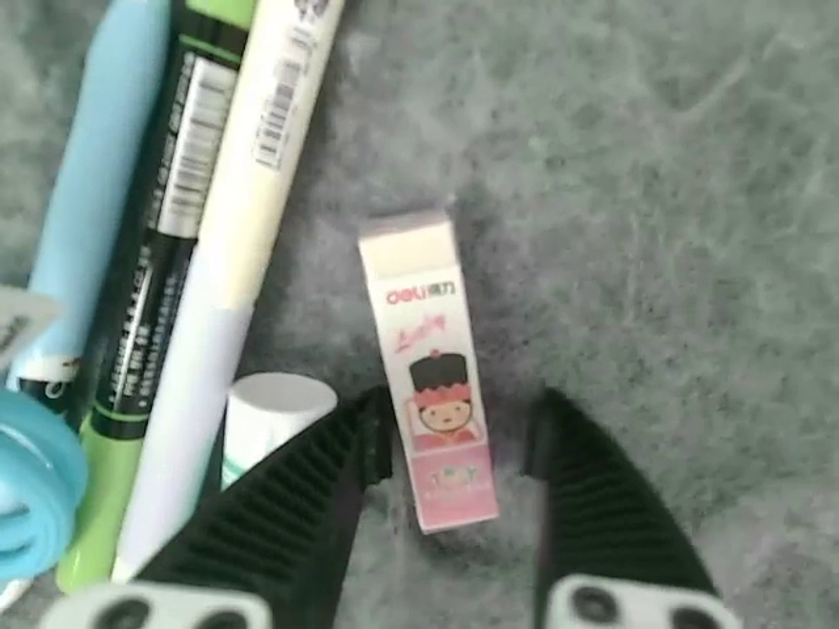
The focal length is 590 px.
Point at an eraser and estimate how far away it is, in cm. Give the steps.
Location: (426, 354)
Opposite edges: (401, 214), (465, 524)
Span in pixels = sqrt((465 - 401)**2 + (524 - 214)**2) = 317 px
True span ~ 6.2 cm
Distance = focal length * true span / span in pixels = 590 * 6.2 / 317 = 11.5 cm
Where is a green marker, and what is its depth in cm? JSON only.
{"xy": [163, 237], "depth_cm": 10.0}
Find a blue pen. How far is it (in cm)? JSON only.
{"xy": [91, 197], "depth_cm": 9.9}
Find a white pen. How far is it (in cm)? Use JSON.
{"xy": [251, 197], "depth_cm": 9.7}
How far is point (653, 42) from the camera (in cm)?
10.2
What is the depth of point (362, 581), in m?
0.132
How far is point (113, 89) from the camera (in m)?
0.094
